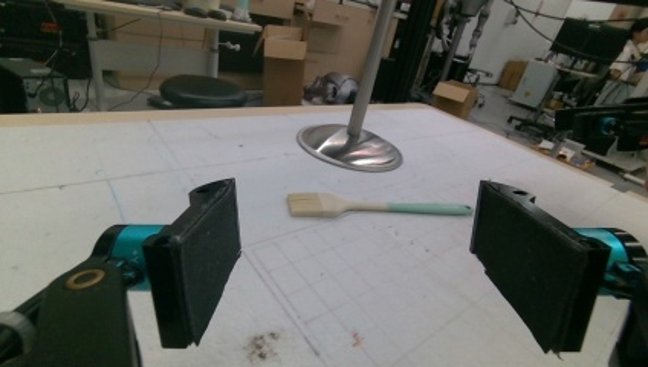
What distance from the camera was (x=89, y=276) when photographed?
0.061 metres

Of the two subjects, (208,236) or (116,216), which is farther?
(116,216)

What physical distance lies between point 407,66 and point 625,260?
6.241 ft

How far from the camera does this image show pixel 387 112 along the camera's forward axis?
0.666 m

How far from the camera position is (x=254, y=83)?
249.8cm

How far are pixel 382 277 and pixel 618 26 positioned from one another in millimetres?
3824

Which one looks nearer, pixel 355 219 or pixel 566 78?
pixel 355 219

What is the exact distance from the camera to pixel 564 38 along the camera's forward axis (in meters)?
3.024

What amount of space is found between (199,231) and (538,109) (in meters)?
4.243

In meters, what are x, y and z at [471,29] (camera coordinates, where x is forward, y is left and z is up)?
(3.797, -1.696, 1.771)

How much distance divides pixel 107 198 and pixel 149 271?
24.7 cm

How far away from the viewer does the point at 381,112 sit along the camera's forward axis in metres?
0.657

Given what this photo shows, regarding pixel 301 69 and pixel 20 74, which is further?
pixel 301 69

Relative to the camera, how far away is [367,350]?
19.4 centimetres

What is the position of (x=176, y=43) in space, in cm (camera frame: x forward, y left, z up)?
(203.1, 91.0, 86.2)

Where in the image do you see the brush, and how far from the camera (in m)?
[367, 205], 0.335 m

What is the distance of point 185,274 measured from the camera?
6.8cm

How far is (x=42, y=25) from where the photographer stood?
193.8 centimetres
